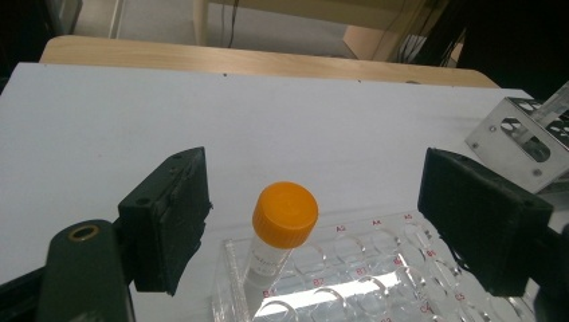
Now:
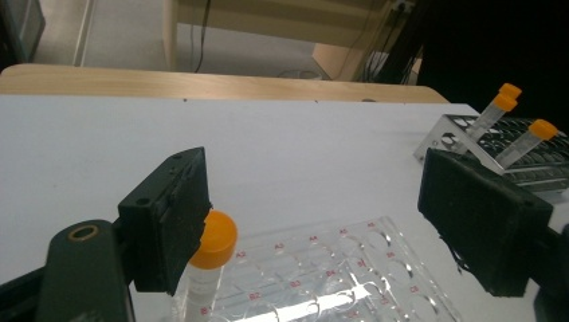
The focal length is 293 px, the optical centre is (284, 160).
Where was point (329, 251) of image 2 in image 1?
[394, 238]
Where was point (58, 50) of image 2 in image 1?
[94, 29]
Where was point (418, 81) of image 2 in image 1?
[457, 67]
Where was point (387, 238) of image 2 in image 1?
hidden
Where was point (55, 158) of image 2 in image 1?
[99, 128]
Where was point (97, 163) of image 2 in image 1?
[139, 134]
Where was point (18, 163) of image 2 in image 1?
[64, 131]
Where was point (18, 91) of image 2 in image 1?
[62, 62]
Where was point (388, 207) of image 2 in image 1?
hidden
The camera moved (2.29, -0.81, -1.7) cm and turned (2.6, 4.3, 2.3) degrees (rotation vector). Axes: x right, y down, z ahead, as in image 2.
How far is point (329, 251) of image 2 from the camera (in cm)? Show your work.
Same point in image 1: (394, 238)
Lens distortion: small
With the camera's turn undone = (394, 238) rotated by (-2.6, -4.3, -2.3) degrees = (374, 246)
Parallax in x = 374 - 329 = 45 px
Pixels from centre = 374 - 284 = 90 px
Depth = (focal length * move right - pixels from centre * move ahead) / parallax = (293 * 2.29 - 90 * (-1.7)) / 45 = (670.97 - (-153)) / 45 = 823.97 / 45 = 18.3 cm
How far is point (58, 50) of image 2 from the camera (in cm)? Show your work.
Same point in image 1: (94, 29)
Lens distortion: small
With the camera's turn undone = (94, 29) rotated by (-2.6, -4.3, -2.3) degrees = (60, 46)
Parallax in y = 46 - 50 = -4 px, too small to triangulate
Depth ≈ 153.9 cm
